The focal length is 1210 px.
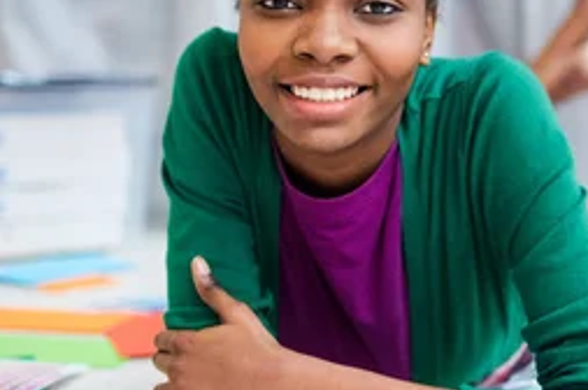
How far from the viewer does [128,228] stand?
2.45m

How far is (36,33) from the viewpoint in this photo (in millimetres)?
2446

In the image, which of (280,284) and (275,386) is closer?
(275,386)

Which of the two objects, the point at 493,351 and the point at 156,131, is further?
the point at 156,131

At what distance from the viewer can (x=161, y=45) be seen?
2.47 meters

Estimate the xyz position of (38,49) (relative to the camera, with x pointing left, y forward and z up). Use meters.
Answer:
(0.51, 2.45, 0.29)

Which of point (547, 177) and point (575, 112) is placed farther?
point (575, 112)

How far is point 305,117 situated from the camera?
0.98m

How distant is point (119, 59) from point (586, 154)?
957 millimetres

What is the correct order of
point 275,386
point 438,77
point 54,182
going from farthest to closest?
point 54,182 > point 438,77 > point 275,386

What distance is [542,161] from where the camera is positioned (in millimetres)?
1018

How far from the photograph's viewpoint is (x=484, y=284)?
1.14 meters

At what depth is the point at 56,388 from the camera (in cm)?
136

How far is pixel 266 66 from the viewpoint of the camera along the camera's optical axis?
38.5 inches

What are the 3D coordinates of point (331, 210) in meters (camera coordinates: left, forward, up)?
(-0.03, 1.07, -0.01)

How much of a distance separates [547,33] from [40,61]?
1005 millimetres

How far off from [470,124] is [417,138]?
2.0 inches

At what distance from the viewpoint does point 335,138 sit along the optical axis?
0.98 metres

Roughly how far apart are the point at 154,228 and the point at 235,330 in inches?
64.6

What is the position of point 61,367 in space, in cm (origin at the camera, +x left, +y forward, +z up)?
(27, 141, -20)

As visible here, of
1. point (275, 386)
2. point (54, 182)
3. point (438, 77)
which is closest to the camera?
point (275, 386)

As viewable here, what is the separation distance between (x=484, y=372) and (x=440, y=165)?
0.97ft

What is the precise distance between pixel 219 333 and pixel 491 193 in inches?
10.4
